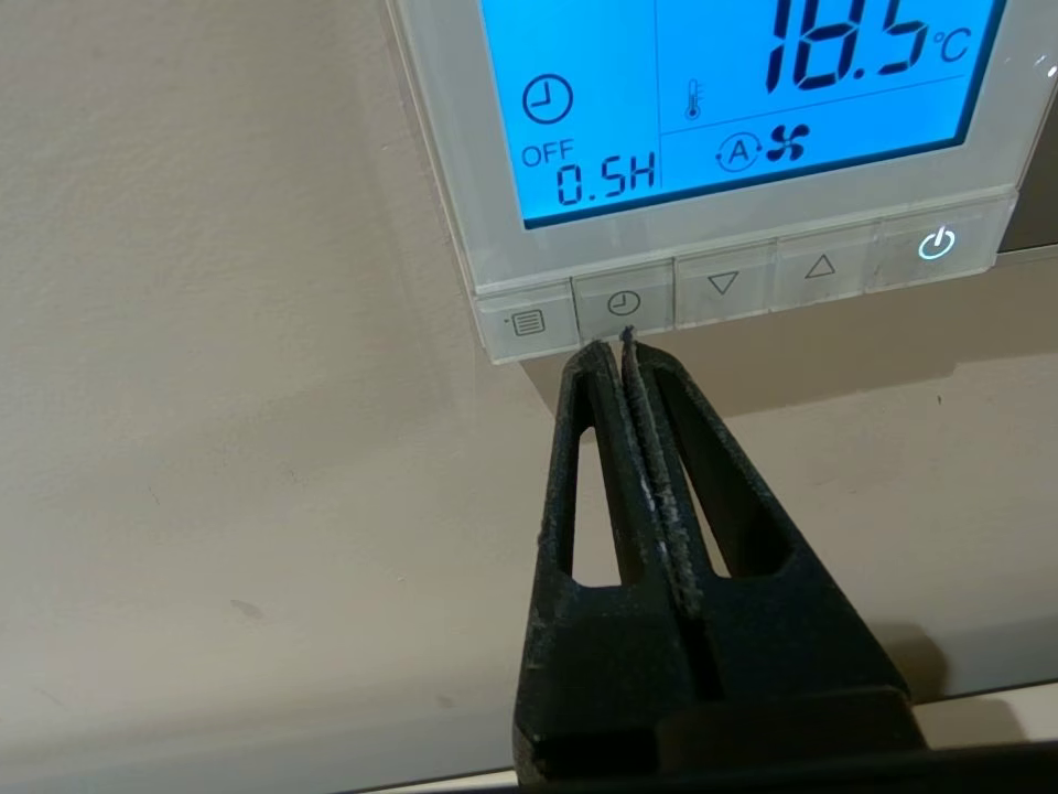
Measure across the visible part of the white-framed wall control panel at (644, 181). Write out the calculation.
Actual size: about 8.4 cm
Opposite edges: (442, 181), (1019, 181)
Size in the image = 1019 - 442 = 577 px
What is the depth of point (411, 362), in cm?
16.2
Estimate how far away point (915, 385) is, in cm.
17.4
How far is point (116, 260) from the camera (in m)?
0.140
